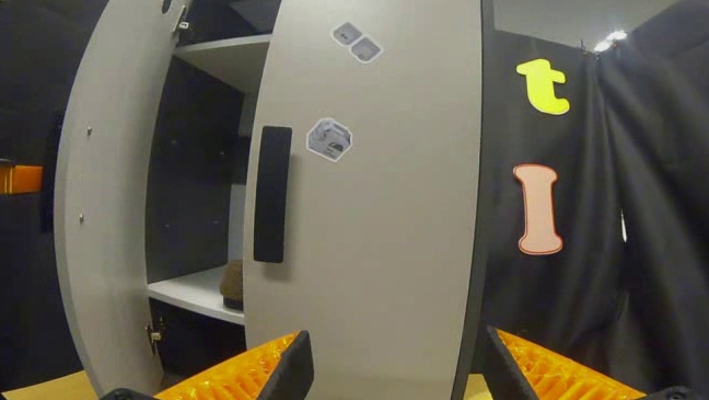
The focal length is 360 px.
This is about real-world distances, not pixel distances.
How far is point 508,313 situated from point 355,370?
0.799 m

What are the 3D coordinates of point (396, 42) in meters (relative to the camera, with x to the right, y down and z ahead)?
(0.044, -0.203, 0.358)

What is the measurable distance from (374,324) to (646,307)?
2.956 ft

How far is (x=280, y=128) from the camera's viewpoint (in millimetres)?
341

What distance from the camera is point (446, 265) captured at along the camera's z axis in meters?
0.357

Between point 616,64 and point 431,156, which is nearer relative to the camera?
point 431,156

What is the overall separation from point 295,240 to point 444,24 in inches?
12.92

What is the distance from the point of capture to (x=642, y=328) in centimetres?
69.8

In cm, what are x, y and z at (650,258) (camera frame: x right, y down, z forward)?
(83.2, 20.2, 71.8)

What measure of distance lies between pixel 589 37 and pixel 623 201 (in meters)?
0.874

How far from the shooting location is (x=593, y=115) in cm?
102.9

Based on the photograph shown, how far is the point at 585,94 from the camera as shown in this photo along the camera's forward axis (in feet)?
3.493

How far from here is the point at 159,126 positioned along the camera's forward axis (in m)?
0.506

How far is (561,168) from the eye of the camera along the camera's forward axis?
1021 mm

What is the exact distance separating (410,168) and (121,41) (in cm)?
46.2

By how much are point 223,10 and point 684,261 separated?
4.206ft

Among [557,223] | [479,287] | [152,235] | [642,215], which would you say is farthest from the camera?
[557,223]

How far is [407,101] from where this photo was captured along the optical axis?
1.175 ft

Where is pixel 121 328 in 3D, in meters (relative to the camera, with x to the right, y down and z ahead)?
(-0.369, 0.224, 0.421)

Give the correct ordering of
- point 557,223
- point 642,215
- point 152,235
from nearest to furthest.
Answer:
point 152,235, point 642,215, point 557,223

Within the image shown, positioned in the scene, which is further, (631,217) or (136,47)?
(631,217)

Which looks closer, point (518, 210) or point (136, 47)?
point (136, 47)

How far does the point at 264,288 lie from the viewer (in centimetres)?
35.3
